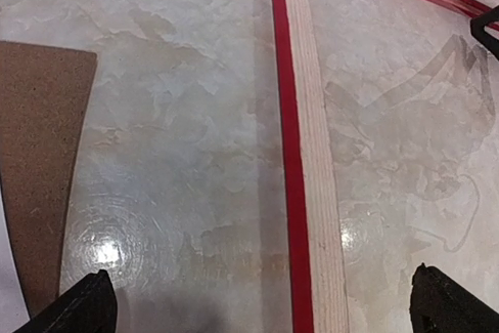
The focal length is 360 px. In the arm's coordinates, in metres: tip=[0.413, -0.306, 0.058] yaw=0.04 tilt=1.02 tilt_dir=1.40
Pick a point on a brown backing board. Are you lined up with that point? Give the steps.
Brown backing board: pixel (43, 84)
Spot straight below the gripper: (222, 299)
Gap right in the picture: about -0.090 m
Gap up in the picture: about 0.086 m
Picture right, in the arm's axes = (cos(yaw), sin(yaw)) = (cos(0.04), sin(0.04)) = (0.999, 0.040)
Picture up, in the arm's axes = (-sin(yaw), cos(yaw)) = (-0.040, 0.999)
Move = gap right * picture right + gap up * picture up = -0.090 * (0.999, 0.040) + 0.086 * (-0.040, 0.999) = (-0.093, 0.082) m
New position = tip + move = (0.413, -0.306) + (-0.093, 0.082) = (0.320, -0.224) m
Distance to move = sqrt((-0.093)^2 + 0.082^2) = 0.124 m
Lined up (within 0.02 m)? 0.124 >= 0.02, so no
